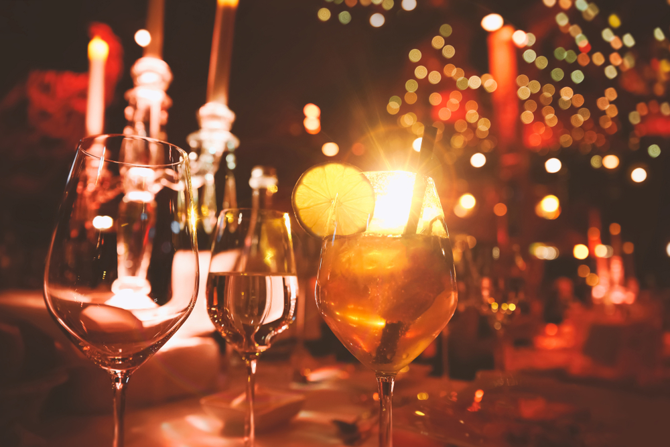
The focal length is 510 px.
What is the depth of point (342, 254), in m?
0.342
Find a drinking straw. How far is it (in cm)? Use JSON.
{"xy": [411, 228], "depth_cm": 32.8}
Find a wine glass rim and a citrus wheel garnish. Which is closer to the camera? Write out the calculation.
Wine glass rim: pixel (132, 137), depth ≈ 30.9 cm
Citrus wheel garnish: pixel (333, 200), depth ≈ 36.2 cm
Comparison: 30.9 < 36.2
Answer: wine glass rim
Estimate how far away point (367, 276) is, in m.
0.329
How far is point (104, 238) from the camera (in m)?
0.297
